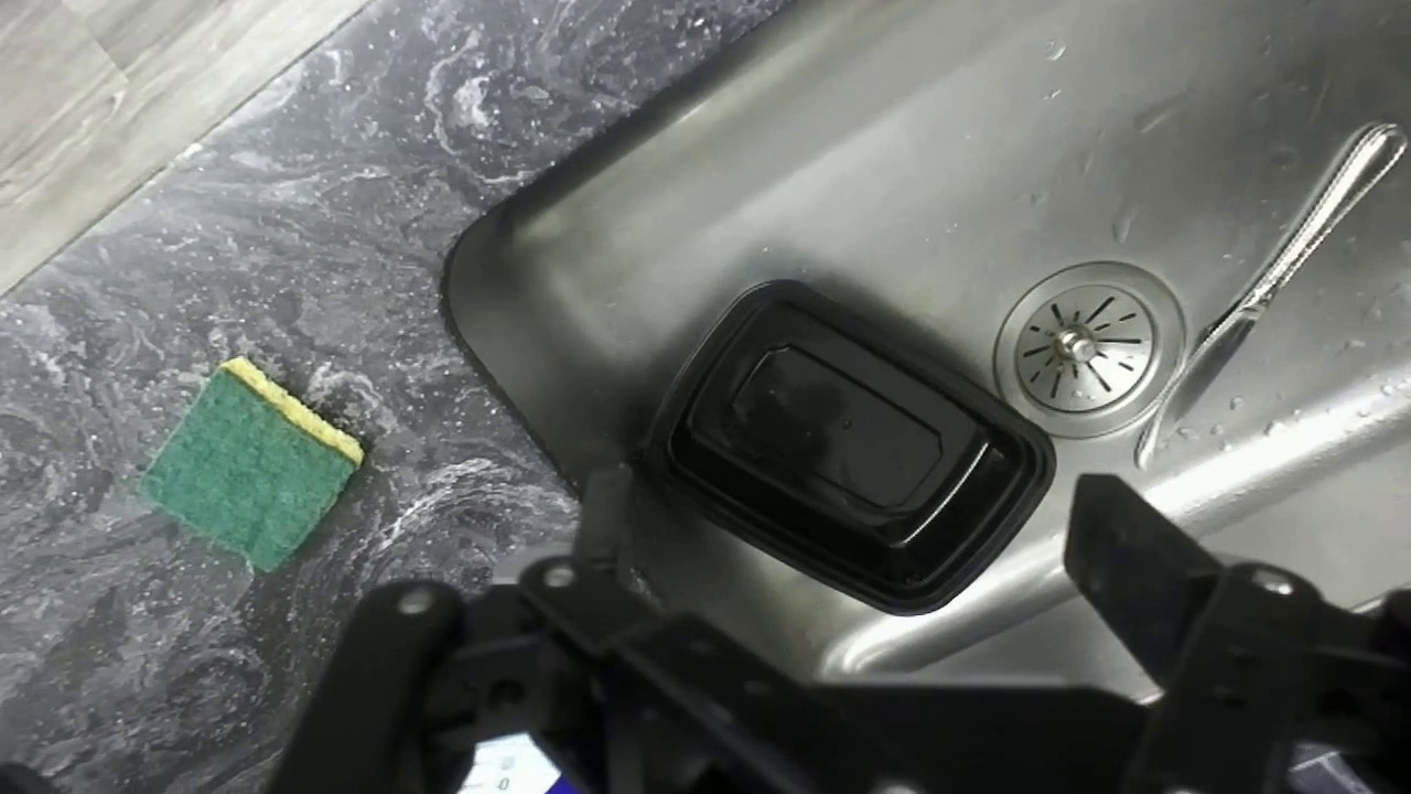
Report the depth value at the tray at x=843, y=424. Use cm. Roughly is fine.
About 51 cm.
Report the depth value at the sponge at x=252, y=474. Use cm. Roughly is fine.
About 36 cm.
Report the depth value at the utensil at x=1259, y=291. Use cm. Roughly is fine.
About 49 cm.
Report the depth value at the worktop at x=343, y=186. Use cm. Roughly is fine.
About 33 cm.
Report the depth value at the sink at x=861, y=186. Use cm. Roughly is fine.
About 48 cm.
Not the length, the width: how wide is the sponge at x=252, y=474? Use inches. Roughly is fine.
About 3 in.
